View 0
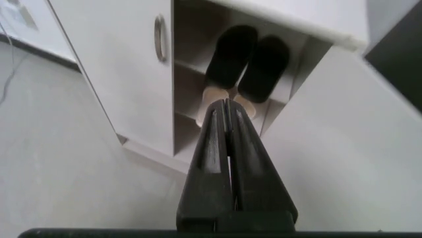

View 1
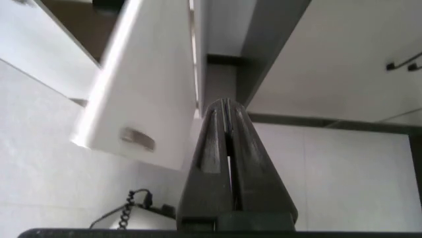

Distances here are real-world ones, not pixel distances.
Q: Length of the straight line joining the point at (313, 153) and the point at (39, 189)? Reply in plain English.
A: Straight-line distance, the point at (313, 153) to the point at (39, 189): 1.35 m.
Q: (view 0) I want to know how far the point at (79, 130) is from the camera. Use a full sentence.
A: The distance between the lens and the point at (79, 130) is 1.17 m.
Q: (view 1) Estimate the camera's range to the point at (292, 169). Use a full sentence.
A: The depth at the point at (292, 169) is 1.09 m.
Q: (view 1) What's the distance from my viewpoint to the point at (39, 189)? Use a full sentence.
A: The range from the camera to the point at (39, 189) is 1.01 m.
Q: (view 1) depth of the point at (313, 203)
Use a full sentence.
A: The point at (313, 203) sits 1.06 m from the camera.
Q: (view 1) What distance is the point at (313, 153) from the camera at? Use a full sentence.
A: The camera's distance to the point at (313, 153) comes out to 1.10 m.
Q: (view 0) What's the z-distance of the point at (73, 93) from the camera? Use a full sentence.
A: The z-distance from the camera to the point at (73, 93) is 1.24 m.
